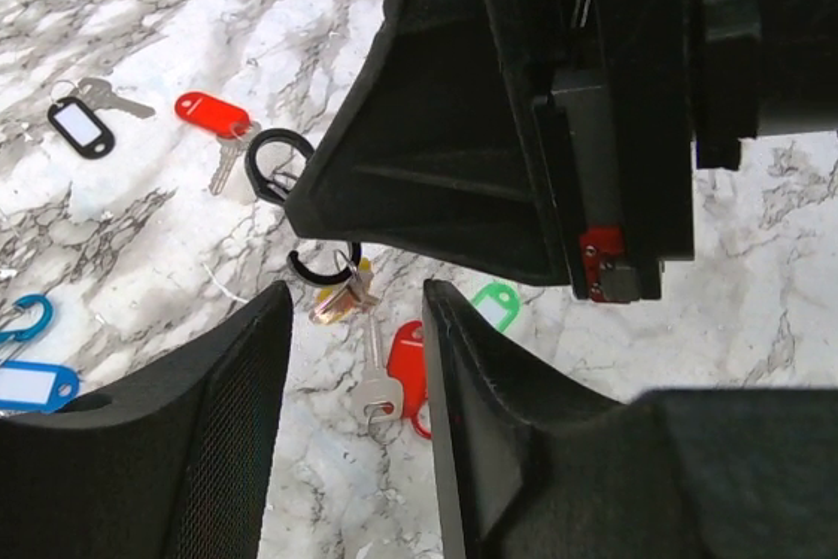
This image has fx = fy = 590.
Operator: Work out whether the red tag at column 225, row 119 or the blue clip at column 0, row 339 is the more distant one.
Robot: the red tag
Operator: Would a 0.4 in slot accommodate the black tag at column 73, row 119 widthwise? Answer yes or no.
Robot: no
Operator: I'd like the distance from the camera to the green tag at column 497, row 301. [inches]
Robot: 12.1 in
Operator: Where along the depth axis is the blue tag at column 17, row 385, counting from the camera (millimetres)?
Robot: 271 mm
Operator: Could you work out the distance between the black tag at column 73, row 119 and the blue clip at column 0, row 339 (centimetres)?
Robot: 13.3 cm
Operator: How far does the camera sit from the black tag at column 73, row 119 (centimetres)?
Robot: 34.1 cm
